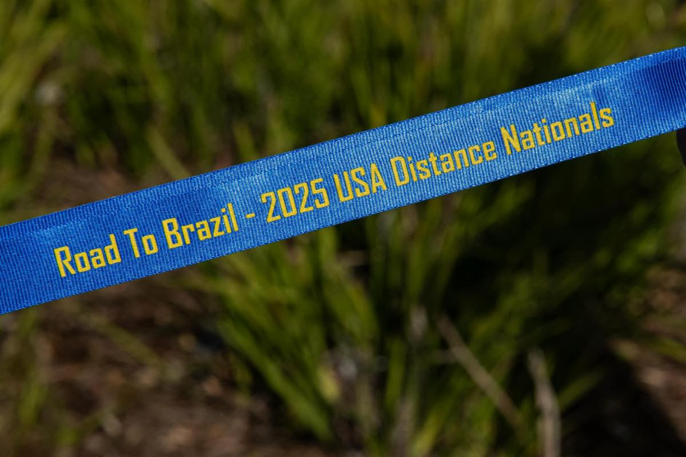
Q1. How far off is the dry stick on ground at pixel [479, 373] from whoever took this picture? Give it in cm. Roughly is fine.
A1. 83 centimeters

